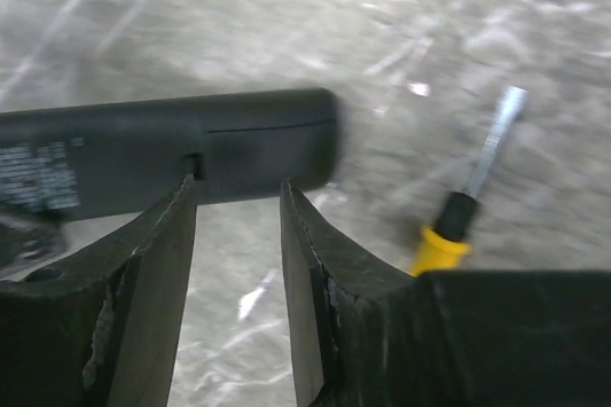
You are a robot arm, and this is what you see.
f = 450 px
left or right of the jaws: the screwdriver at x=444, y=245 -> The lateral correction needed for the screwdriver at x=444, y=245 is to the right.
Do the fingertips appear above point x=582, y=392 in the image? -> Yes.
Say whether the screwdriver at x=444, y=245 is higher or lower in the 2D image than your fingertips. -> The screwdriver at x=444, y=245 is lower in the 2D image.
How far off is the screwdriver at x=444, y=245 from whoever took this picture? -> The z-distance from the camera to the screwdriver at x=444, y=245 is 18.8 centimetres.
